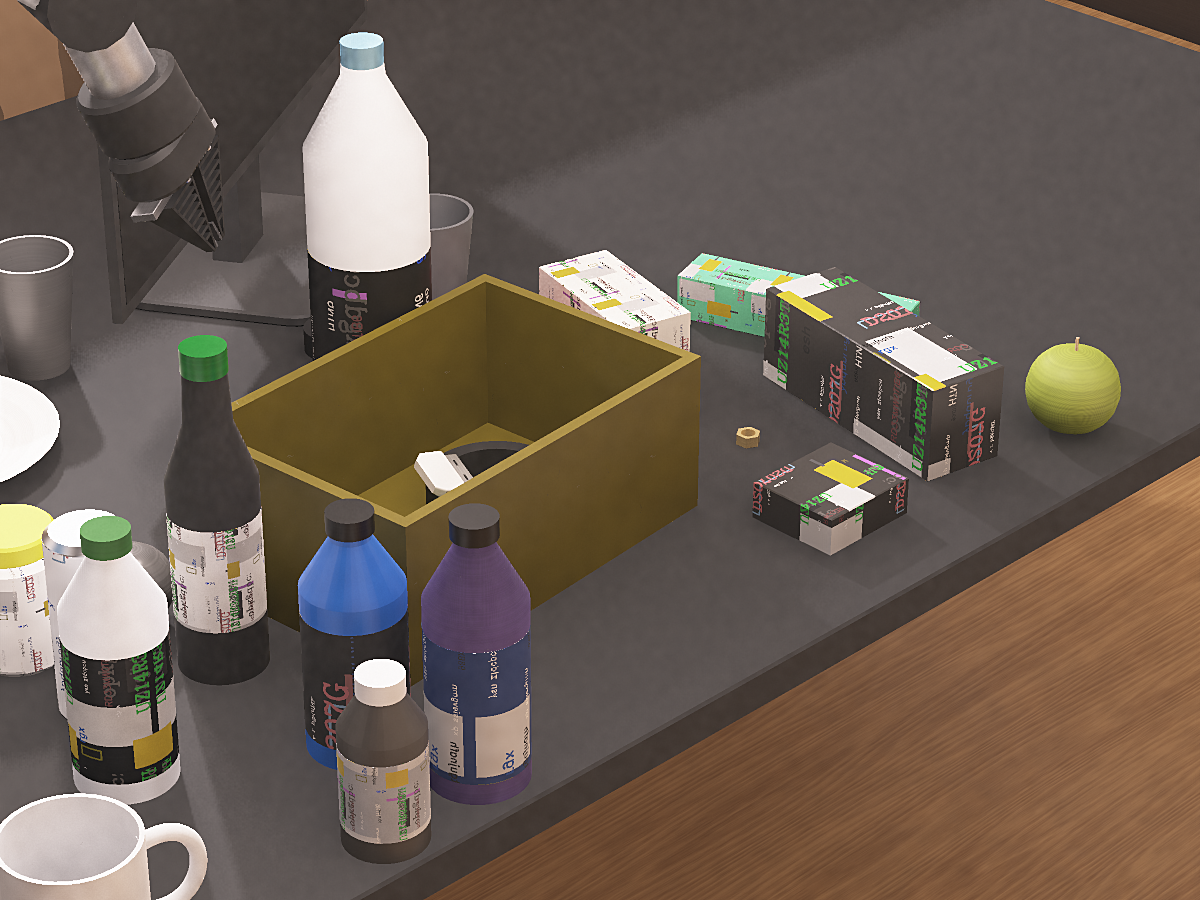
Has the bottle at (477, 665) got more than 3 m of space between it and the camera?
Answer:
no
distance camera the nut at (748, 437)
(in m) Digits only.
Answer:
2.22
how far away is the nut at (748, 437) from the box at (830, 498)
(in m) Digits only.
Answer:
0.14
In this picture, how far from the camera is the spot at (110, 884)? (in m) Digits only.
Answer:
1.65
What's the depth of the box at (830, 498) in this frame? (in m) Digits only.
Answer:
2.11
